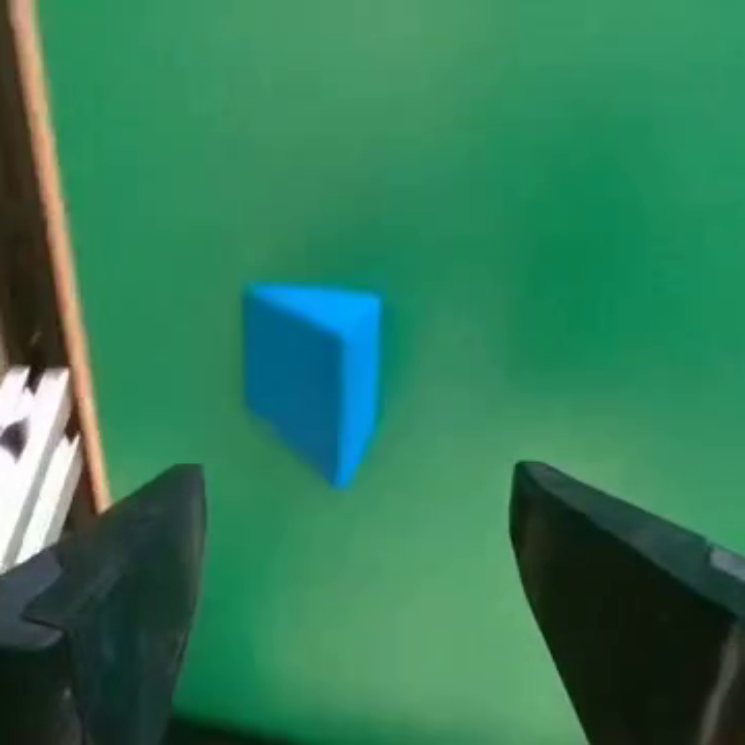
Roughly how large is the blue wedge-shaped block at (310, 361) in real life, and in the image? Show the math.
True size ~ 3.5 cm
Opposite edges: (308, 461), (313, 286)
Size in the image = sqrt((313 - 308)**2 + (461 - 286)**2) = 175 px
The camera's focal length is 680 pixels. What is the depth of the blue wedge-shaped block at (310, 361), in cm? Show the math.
Distance from the camera = focal length * true size / size in the image = 680 * 3.5 / 175 = 13.6 cm
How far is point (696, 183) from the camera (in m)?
0.11
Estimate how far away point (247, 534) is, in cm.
16.5
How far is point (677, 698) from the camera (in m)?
0.07
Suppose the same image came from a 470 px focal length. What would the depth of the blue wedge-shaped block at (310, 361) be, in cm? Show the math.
Distance from the camera = focal length * true size / size in the image = 470 * 3.5 / 175 = 9.4 cm
